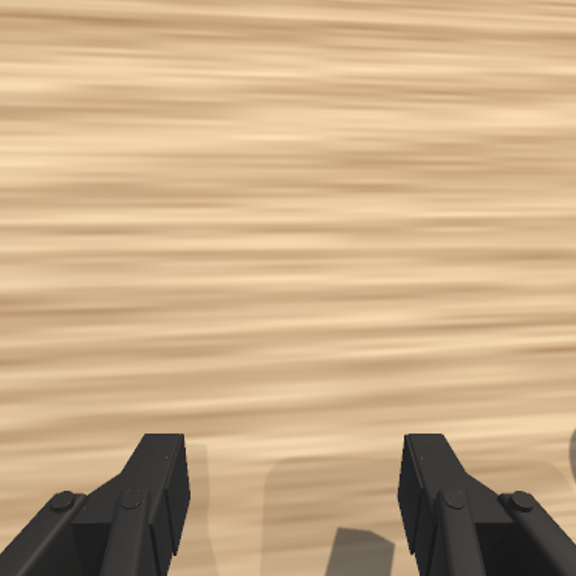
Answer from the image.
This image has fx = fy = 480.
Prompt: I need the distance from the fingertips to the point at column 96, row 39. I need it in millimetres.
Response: Approx. 162 mm.

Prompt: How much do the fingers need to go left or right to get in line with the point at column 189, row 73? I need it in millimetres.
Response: Left by 38 mm.

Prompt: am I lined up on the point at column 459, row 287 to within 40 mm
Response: Nope.

